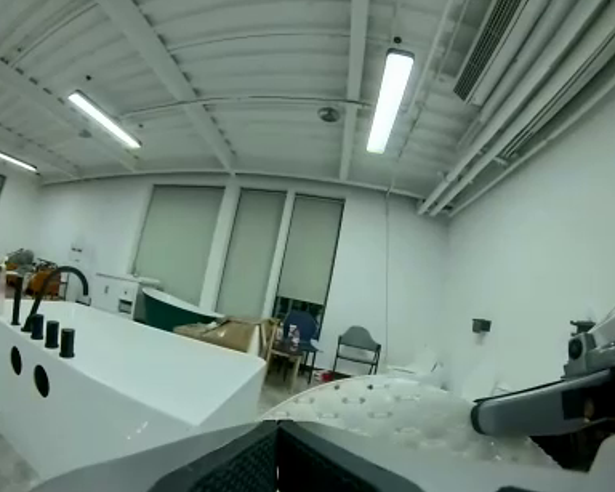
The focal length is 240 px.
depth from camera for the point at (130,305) 296.4 centimetres
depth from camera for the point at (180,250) 378.2 centimetres
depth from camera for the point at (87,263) 363.8 centimetres
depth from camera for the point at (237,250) 378.0 centimetres
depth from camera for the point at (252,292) 360.4 centimetres
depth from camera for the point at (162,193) 408.6 centimetres
